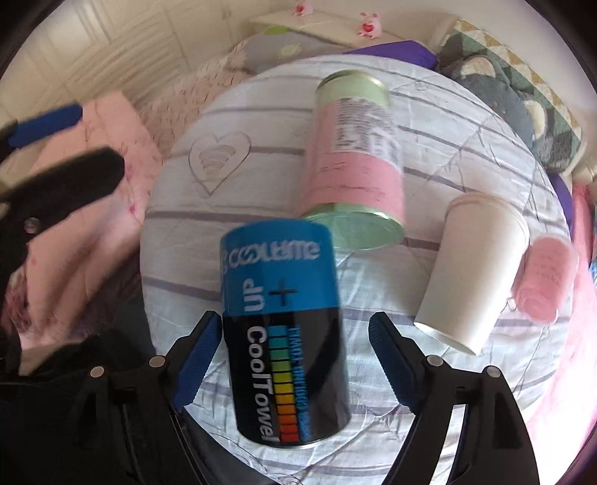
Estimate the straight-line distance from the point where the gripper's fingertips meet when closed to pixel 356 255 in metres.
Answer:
0.066

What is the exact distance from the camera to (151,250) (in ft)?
0.565

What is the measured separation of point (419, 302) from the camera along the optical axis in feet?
0.491

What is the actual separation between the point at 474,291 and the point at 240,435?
184mm

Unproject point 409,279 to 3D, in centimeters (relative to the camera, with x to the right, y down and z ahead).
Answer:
(8.5, 1.7, 15.5)

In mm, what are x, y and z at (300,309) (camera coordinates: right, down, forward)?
(3, 22, 95)

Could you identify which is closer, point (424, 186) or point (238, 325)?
point (238, 325)

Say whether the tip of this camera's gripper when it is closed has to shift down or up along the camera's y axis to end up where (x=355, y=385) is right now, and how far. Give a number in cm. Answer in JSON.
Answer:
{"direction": "down", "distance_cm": 5.2}

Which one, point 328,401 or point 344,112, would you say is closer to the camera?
point 328,401

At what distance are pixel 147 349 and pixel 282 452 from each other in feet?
0.957

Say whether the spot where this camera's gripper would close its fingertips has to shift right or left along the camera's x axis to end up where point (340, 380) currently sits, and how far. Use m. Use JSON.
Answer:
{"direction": "right", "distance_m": 0.021}

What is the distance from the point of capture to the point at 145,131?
0.585m

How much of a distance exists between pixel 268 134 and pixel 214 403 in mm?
230

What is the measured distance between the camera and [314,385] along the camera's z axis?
88mm

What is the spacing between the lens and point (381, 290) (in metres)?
0.154

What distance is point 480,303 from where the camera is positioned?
9.8cm

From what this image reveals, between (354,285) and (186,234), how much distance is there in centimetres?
13.5

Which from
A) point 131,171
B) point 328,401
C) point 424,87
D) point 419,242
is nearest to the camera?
point 328,401

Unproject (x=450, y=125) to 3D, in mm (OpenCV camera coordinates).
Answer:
(187, -156, 196)

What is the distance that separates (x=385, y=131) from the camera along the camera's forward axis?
117 mm

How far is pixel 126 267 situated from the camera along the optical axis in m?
0.564

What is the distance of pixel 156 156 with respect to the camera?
21.77 inches

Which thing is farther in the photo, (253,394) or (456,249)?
(456,249)

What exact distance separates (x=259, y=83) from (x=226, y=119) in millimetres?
77

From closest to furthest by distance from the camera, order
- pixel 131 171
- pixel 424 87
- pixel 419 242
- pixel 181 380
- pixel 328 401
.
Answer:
pixel 181 380 < pixel 328 401 < pixel 419 242 < pixel 424 87 < pixel 131 171

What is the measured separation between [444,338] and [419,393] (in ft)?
0.328

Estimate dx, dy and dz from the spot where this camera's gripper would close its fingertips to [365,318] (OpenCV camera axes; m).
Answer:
(0.048, 0.006, 0.020)
